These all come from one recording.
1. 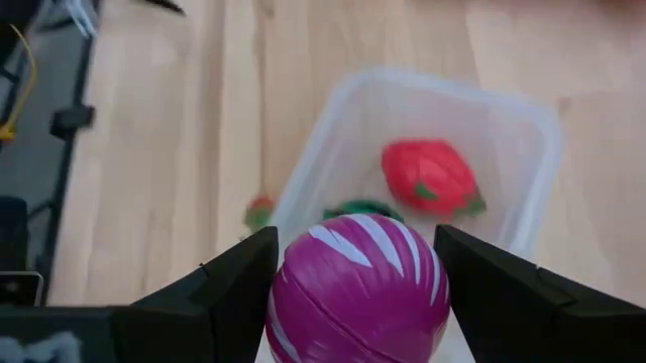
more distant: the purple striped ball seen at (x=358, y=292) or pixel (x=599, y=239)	Pixel (x=599, y=239)
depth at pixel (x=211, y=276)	69 mm
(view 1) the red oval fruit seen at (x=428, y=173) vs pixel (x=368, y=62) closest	The red oval fruit seen at (x=428, y=173)
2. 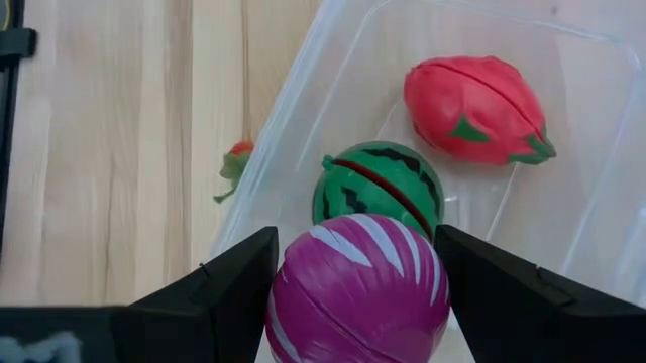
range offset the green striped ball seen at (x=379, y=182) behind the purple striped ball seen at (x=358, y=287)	59 mm
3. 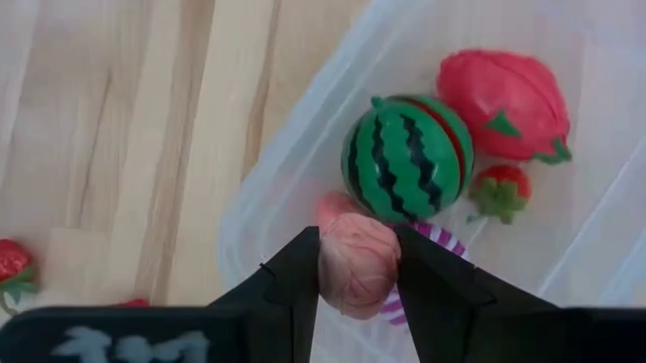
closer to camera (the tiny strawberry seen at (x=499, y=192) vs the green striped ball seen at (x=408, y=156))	The green striped ball
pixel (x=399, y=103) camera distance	146 mm
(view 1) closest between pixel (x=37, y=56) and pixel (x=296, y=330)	Pixel (x=296, y=330)
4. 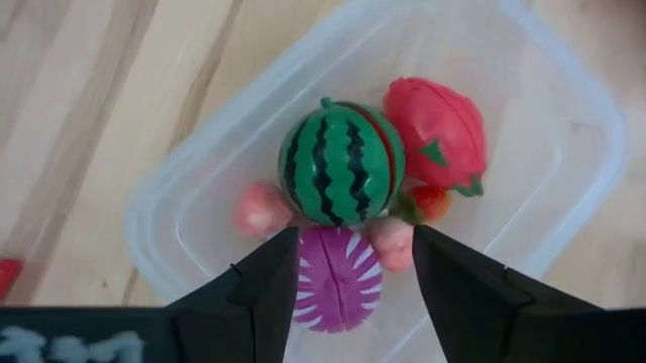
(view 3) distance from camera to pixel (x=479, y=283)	65 mm
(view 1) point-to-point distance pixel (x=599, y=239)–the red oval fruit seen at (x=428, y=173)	123 mm
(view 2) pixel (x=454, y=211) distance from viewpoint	181 mm
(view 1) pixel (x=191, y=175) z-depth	309 mm
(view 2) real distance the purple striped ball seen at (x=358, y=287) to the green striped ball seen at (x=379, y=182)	66 mm
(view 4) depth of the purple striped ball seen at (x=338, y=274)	153 mm
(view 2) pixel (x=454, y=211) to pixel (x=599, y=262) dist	71 mm
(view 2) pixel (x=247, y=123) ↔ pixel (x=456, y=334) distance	181 mm
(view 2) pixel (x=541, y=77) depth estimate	180 mm
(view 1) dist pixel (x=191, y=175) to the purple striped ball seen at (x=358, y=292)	272 mm
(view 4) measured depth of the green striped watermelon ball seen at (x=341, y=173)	140 mm
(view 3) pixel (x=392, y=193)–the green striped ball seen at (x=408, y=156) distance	17 mm
